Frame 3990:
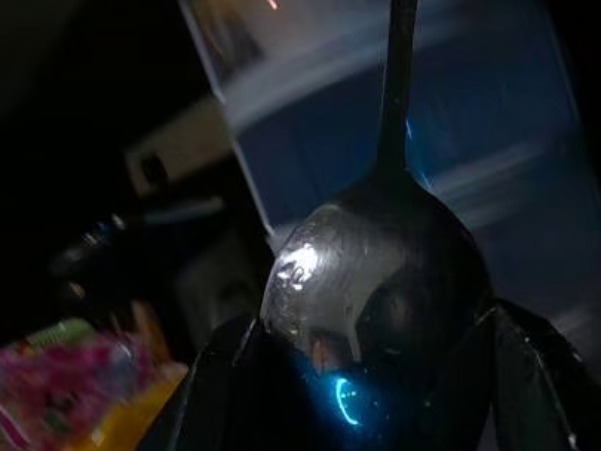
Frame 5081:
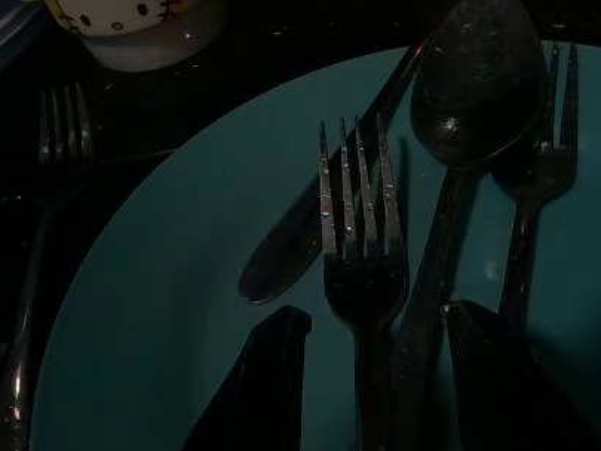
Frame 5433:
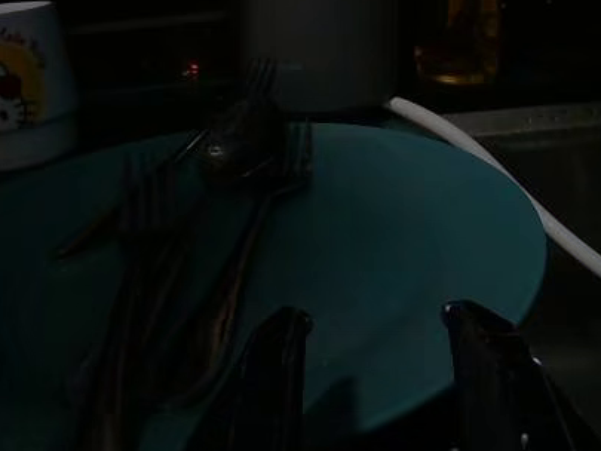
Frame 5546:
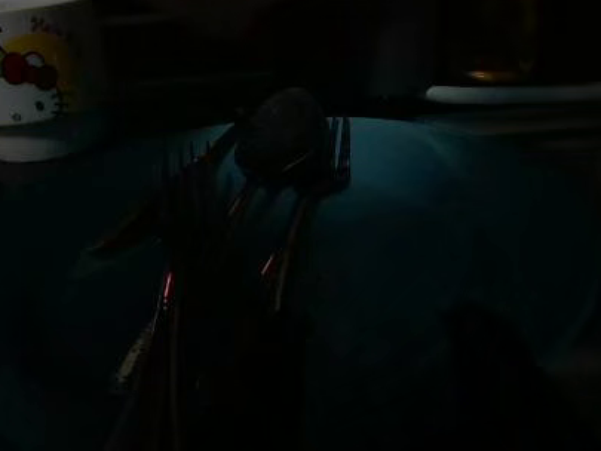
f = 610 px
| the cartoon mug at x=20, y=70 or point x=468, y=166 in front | Point x=468, y=166 |
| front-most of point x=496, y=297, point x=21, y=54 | Point x=496, y=297 |
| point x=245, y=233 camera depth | 22 cm |
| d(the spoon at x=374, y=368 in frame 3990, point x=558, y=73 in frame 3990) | 33 cm |
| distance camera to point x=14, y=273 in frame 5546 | 20 cm |
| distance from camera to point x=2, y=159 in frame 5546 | 35 cm |
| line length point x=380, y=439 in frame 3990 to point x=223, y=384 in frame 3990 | 3 cm |
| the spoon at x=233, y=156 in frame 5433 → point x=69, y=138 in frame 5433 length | 15 cm |
